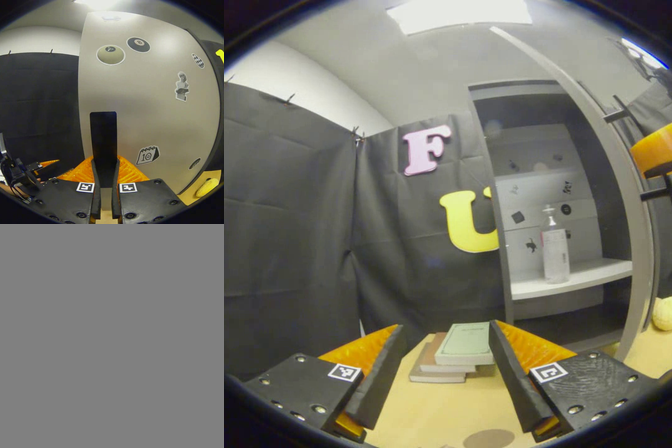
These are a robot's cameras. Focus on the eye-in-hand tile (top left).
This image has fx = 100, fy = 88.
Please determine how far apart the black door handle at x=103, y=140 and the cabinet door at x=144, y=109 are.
About 7.2 centimeters.

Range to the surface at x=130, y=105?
About 12.9 centimeters.

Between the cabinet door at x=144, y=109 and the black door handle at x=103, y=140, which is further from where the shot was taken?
The cabinet door.

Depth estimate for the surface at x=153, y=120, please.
About 13.1 centimeters.

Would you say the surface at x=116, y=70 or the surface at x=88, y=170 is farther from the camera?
The surface at x=116, y=70.

